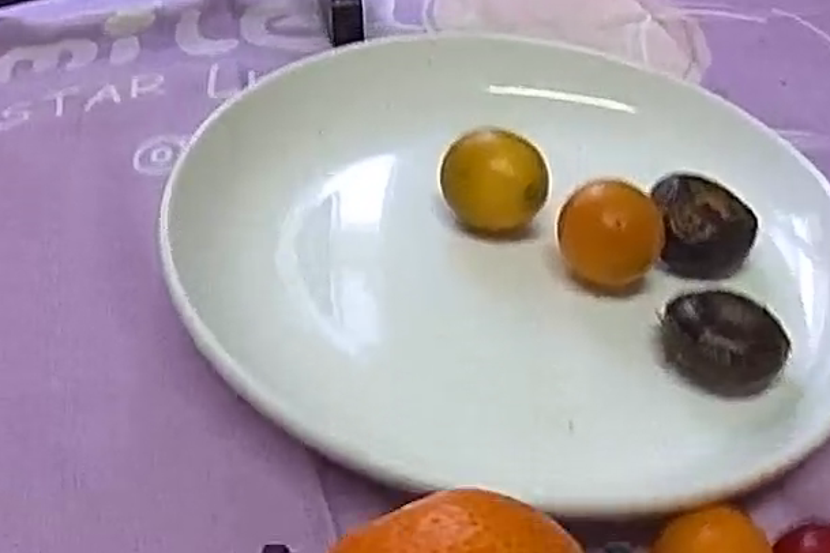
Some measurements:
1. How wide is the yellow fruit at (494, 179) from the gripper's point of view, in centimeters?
around 3.9 cm
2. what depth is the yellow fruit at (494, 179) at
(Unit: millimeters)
around 289 mm
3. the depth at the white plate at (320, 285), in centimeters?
around 28.6 cm
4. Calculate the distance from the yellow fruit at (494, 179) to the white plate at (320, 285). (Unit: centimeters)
around 7.1 cm
